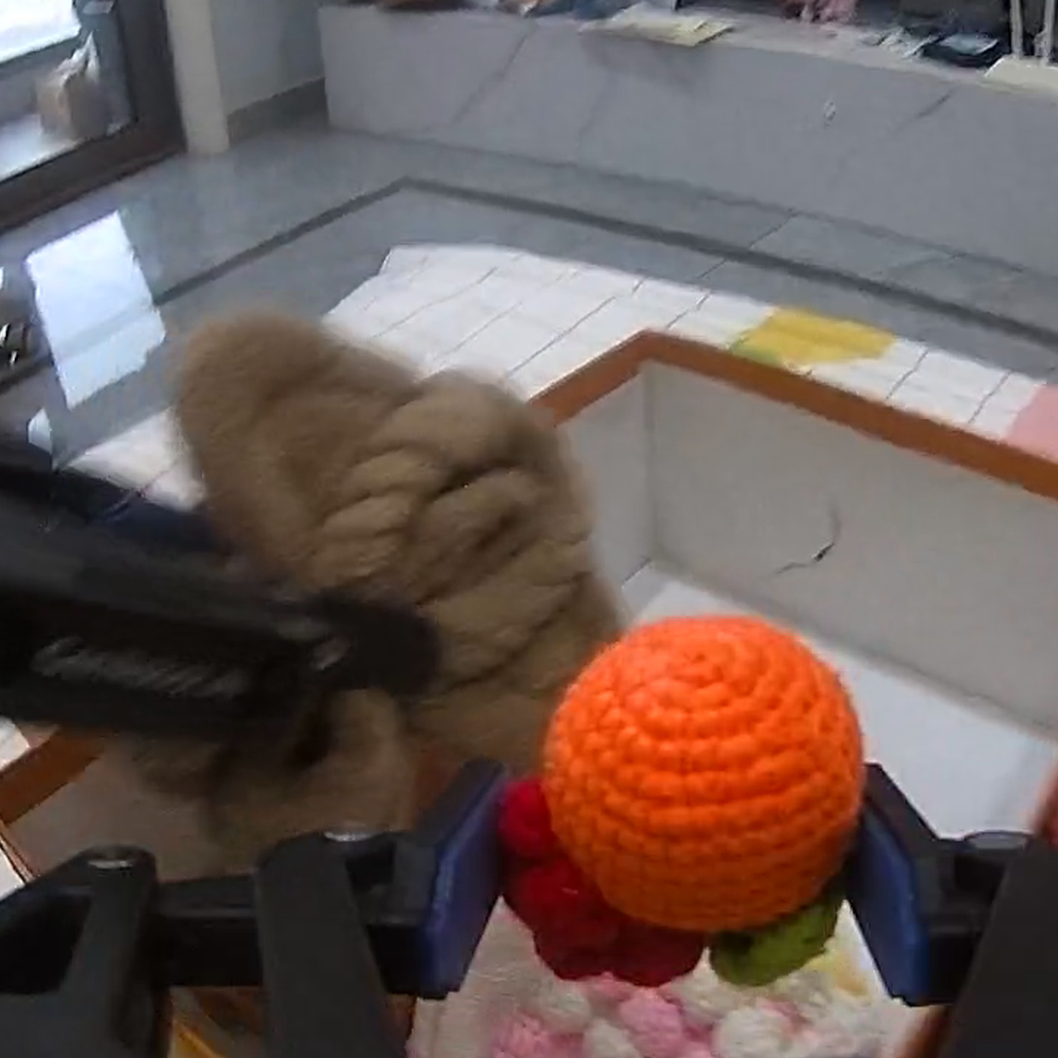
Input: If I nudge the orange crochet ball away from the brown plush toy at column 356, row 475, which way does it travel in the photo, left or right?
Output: right
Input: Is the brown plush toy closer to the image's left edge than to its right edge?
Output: yes
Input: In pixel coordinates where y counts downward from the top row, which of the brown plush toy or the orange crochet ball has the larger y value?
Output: the orange crochet ball
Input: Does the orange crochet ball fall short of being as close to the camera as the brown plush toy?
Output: no
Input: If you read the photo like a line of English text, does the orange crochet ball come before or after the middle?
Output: after
